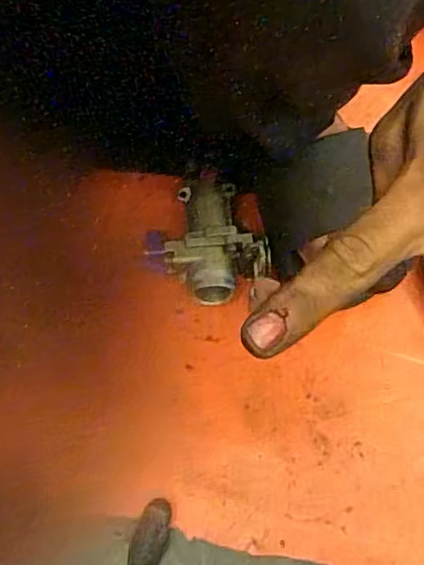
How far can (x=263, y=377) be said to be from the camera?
50.1 cm

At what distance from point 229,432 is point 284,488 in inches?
2.40

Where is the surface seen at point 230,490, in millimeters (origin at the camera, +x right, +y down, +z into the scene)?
(15, 165, 470)

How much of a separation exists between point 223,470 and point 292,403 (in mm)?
79

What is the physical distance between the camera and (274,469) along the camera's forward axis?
1.550 feet

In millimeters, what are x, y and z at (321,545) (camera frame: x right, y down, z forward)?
(82, 197, 449)

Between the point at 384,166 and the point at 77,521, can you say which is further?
the point at 77,521

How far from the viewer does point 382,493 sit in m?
0.461

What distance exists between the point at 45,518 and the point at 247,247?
0.912ft

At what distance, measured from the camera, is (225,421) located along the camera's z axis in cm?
49.2

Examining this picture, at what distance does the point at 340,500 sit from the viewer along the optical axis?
1.511ft

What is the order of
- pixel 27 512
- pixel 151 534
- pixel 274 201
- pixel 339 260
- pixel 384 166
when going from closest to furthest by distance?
1. pixel 339 260
2. pixel 384 166
3. pixel 151 534
4. pixel 27 512
5. pixel 274 201

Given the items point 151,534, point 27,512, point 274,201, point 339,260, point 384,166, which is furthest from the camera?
point 274,201

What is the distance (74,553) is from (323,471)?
207 millimetres

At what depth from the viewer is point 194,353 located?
1.703 feet

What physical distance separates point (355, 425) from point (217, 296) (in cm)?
15.6

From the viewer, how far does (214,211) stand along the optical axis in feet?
1.706

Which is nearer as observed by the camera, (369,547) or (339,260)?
(339,260)

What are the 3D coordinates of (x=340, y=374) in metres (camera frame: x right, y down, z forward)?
(0.110, 0.078, 0.501)

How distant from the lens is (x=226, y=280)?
0.492 meters

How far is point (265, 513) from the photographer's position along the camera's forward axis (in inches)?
18.13

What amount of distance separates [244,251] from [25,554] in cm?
29.9
